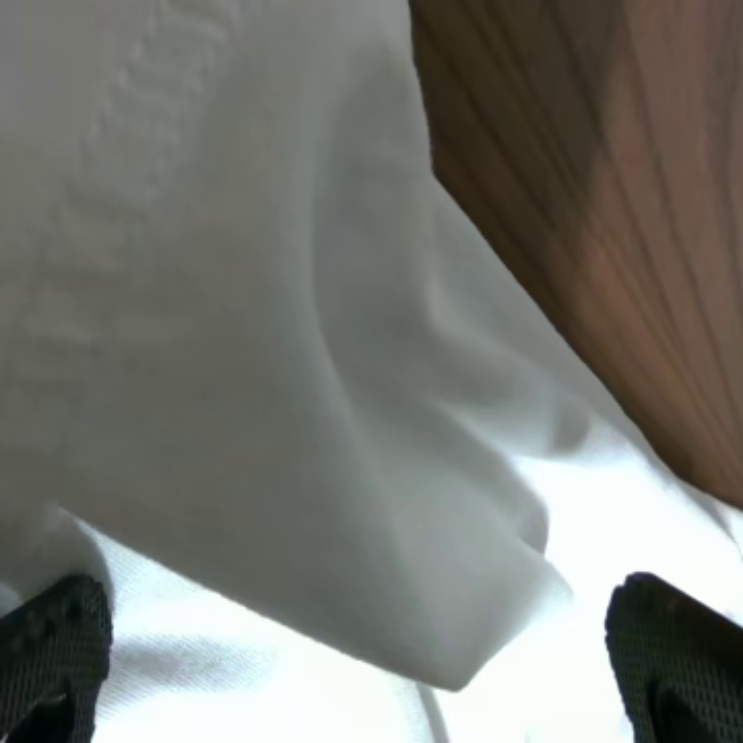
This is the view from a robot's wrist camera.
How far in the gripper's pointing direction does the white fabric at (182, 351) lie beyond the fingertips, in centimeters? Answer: 0.9 centimeters
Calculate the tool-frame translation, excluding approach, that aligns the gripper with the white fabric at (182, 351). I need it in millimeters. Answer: Left 22 millimeters and up 36 millimeters
